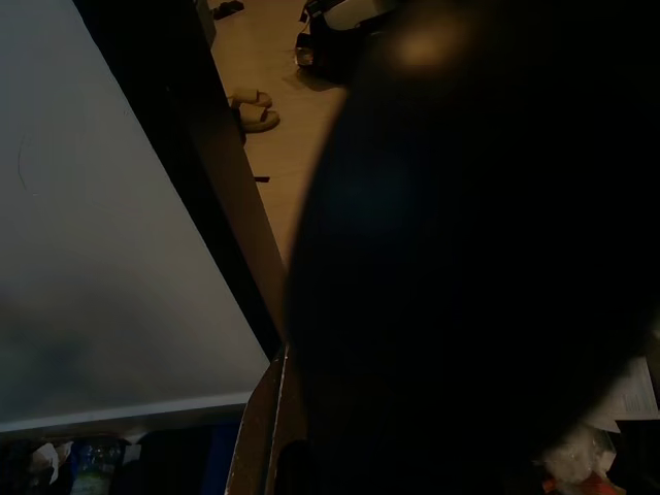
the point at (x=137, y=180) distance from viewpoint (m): 0.35
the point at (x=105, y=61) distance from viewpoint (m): 0.28
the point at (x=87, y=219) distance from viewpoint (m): 0.38
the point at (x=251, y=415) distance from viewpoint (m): 0.07
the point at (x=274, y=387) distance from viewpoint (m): 0.07
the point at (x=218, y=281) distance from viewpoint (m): 0.46
